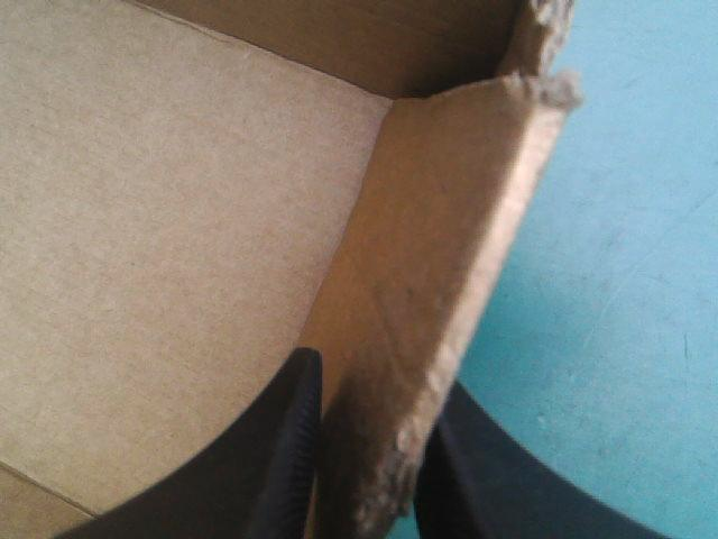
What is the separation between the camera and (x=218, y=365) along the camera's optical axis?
0.182 m

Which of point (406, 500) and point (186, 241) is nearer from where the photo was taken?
point (406, 500)

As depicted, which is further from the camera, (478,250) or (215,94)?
(215,94)

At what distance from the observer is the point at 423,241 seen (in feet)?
0.326

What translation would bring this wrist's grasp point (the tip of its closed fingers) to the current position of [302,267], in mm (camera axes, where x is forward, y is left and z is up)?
(51, 19, 24)

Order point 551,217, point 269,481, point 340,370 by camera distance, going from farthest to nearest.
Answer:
point 551,217, point 340,370, point 269,481

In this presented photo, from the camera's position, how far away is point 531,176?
0.262 ft

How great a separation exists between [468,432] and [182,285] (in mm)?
122

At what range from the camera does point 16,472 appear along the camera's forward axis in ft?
0.663

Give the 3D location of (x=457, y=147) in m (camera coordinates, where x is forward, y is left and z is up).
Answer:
(0.100, -0.018, 0.017)

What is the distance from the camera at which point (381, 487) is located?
83mm

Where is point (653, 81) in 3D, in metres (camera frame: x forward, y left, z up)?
(0.157, -0.083, 0.045)

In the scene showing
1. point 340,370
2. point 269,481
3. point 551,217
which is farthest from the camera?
point 551,217

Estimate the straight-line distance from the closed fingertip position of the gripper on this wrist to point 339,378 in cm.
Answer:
1.0

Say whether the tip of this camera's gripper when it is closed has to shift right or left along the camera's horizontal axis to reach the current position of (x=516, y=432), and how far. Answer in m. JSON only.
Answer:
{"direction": "right", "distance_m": 0.048}

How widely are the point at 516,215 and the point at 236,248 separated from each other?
0.114 meters

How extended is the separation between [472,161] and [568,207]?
86 millimetres

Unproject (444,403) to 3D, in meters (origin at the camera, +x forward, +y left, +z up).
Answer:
(0.094, -0.015, -0.027)

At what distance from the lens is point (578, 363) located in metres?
0.169

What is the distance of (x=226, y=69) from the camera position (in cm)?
17.0

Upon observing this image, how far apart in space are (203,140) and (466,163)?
0.106m

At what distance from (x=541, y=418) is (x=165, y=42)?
0.540 ft

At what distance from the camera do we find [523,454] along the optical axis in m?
0.080

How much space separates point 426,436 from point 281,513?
2.4 cm

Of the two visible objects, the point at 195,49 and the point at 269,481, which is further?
the point at 195,49

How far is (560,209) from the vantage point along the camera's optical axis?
165 millimetres

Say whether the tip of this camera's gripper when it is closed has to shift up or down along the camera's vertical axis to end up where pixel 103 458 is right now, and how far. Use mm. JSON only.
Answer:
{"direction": "down", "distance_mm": 43}
